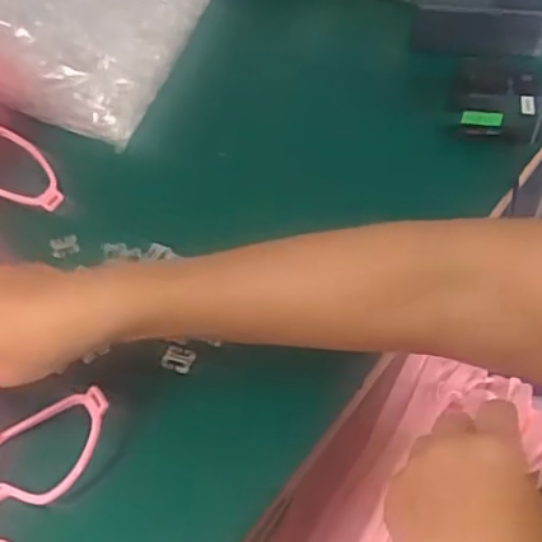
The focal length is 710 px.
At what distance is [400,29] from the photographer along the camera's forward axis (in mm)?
755

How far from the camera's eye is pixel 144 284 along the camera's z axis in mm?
385

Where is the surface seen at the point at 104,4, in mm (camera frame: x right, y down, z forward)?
(-158, -254, 705)

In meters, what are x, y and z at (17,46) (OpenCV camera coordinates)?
(-0.220, -0.195, 0.646)

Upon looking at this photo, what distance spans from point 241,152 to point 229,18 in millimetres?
141

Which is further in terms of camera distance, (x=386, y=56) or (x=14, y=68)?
(x=386, y=56)

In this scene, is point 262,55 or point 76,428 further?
point 262,55

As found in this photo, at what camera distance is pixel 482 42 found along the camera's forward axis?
0.740 m

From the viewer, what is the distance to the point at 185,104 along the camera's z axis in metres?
0.790

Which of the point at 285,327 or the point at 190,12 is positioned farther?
the point at 190,12

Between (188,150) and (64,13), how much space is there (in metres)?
0.196

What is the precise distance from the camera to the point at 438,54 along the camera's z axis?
754 millimetres

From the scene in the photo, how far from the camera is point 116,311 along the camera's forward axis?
38.4cm

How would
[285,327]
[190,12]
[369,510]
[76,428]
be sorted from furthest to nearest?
[190,12]
[369,510]
[76,428]
[285,327]

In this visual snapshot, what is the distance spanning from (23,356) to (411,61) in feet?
1.782

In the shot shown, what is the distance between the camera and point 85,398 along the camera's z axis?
0.419 meters

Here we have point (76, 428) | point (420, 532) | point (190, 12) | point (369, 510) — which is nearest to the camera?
point (420, 532)

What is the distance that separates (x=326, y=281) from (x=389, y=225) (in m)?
0.049

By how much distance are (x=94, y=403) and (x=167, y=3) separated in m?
0.481

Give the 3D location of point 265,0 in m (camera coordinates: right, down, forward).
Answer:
(-0.005, -0.296, 0.801)

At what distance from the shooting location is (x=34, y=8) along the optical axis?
0.666 m

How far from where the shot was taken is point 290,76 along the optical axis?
791 mm
